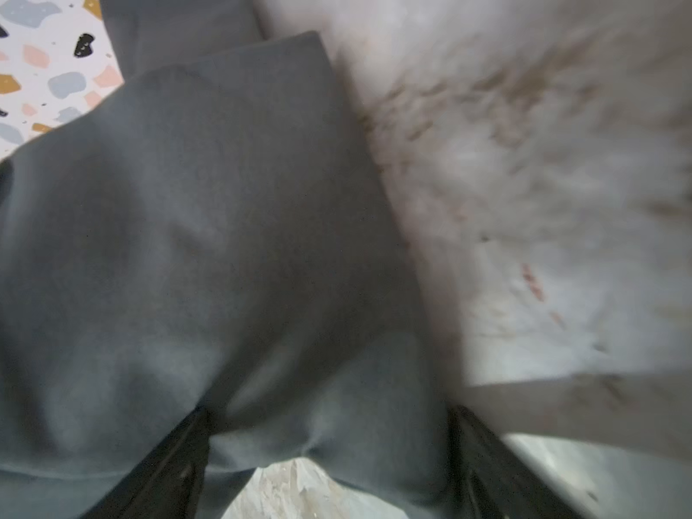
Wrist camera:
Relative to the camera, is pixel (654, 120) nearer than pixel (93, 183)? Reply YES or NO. YES
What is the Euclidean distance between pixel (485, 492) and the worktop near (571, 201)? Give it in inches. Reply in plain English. roughly 2.8 in
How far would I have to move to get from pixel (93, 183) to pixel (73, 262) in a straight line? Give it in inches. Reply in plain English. I'd say 1.0 in.
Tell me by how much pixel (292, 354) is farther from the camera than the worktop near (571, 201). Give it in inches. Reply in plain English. 0.8 in.
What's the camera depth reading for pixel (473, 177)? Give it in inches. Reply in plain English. Approximately 3.3 in.
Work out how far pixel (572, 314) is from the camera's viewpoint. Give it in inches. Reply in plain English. Around 2.8 in.
